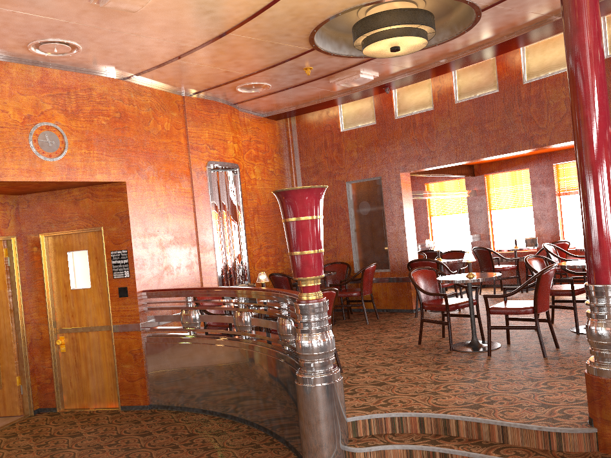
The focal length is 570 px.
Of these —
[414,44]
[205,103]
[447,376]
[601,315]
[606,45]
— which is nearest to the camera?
[601,315]

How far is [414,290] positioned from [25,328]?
514 cm

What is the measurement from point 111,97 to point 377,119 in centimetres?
400

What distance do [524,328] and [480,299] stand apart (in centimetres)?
392

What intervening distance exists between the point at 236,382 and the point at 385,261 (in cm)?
389

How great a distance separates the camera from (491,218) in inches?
409

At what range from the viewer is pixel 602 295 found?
3304mm

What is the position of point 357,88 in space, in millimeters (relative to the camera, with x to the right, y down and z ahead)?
(706, -1909, 7777)

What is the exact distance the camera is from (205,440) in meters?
4.97

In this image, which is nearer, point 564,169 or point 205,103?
point 205,103

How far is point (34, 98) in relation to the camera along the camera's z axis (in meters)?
5.46

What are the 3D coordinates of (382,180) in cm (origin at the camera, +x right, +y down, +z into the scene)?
(115, -72, 855)

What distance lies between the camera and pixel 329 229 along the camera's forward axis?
921 cm

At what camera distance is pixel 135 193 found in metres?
6.22

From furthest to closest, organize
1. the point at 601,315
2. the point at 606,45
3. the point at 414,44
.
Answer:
1. the point at 606,45
2. the point at 414,44
3. the point at 601,315

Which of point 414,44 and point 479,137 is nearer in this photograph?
point 414,44

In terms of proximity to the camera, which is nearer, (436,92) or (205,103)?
(205,103)

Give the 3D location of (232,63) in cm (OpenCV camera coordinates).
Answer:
(-78, -178, 615)

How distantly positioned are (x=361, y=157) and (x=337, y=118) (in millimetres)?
773

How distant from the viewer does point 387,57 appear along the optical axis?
588 cm

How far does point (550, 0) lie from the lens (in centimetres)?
520

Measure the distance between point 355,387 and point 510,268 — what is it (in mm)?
5386

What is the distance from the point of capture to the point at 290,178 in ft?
31.0
